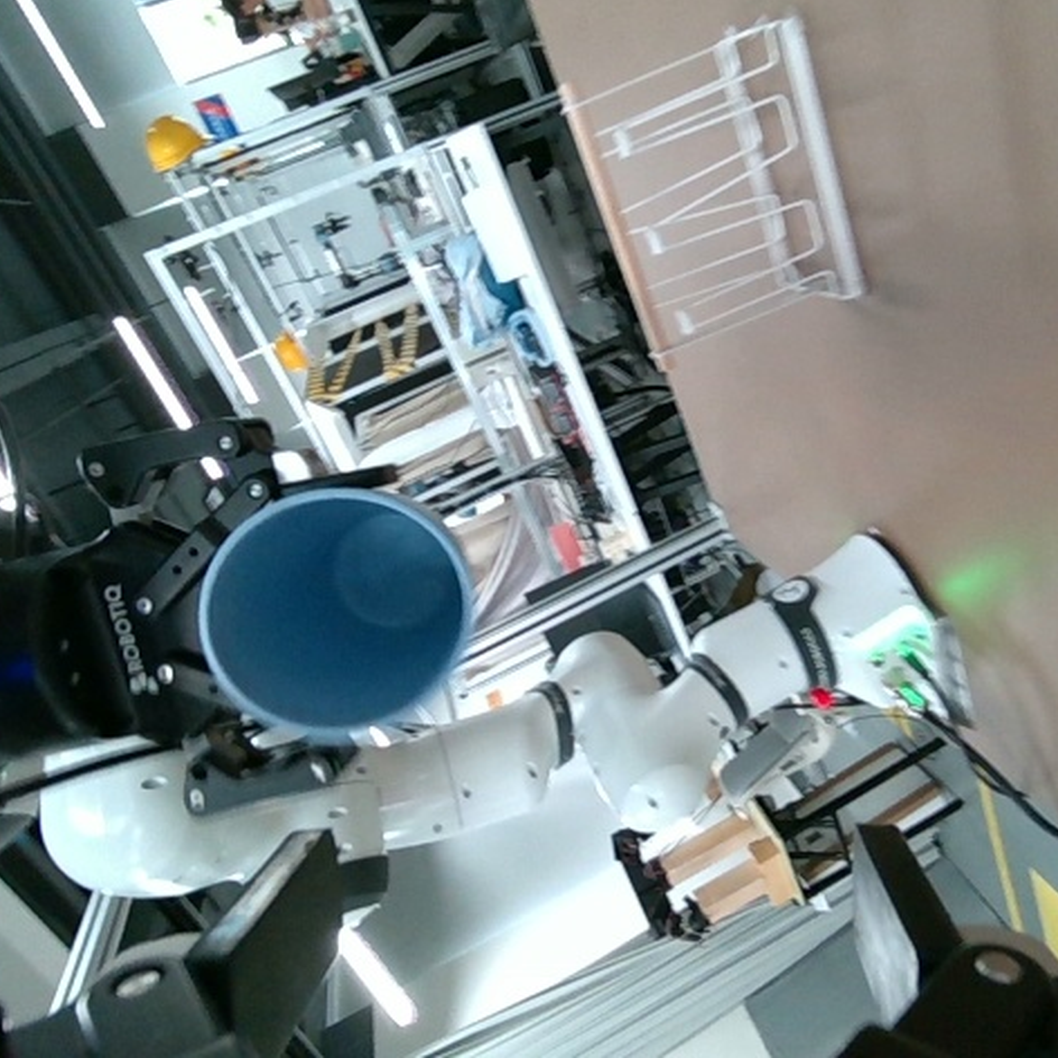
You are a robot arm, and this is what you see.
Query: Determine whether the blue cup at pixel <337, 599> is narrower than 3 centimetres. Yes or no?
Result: no
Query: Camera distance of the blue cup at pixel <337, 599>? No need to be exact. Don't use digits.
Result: thirty centimetres
